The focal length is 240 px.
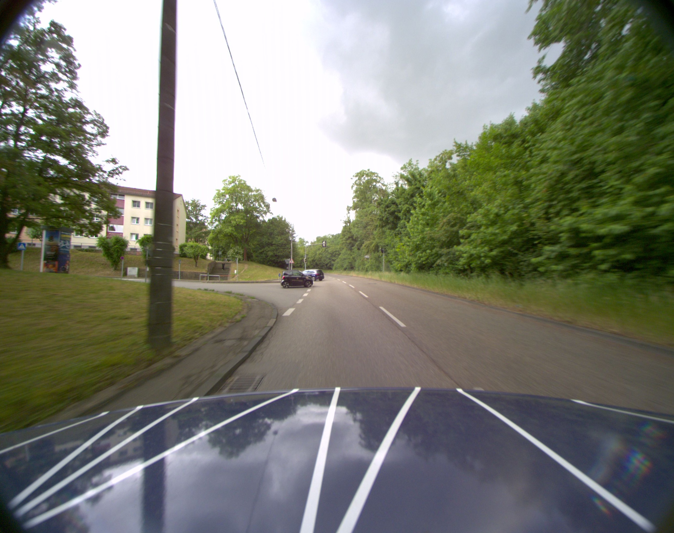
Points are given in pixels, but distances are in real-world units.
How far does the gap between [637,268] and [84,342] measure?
1139 cm

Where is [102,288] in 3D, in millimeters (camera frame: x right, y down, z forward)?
(-9602, 771, 9637)

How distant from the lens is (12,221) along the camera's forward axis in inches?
501

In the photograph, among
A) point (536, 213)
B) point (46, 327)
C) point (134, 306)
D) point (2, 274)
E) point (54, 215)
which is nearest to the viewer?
point (46, 327)

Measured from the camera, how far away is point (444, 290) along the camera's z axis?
1150 cm

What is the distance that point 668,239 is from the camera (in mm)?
4255

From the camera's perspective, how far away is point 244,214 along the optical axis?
51.5 m

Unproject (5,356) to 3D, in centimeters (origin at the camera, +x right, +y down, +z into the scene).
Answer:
(-454, 120, 323)

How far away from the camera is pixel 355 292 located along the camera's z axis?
15195mm

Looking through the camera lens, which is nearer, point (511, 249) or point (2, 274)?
point (511, 249)

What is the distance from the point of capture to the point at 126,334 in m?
4.65

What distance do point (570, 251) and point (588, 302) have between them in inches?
85.0

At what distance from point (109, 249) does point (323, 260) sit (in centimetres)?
5007

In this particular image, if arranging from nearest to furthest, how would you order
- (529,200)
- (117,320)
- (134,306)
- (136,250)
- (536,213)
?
1. (117,320)
2. (134,306)
3. (536,213)
4. (529,200)
5. (136,250)

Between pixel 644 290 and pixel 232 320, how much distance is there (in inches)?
390

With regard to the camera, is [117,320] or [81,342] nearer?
[81,342]

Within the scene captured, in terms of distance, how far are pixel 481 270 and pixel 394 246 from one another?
13.2 m

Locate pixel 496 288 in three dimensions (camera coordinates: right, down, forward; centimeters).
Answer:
(538, 66, 807)

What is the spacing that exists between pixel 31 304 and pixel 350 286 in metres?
16.5

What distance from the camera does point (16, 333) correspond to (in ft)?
12.9

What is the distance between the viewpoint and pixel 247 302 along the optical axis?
11819 millimetres

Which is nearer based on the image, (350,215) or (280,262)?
(280,262)

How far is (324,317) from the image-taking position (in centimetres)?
807
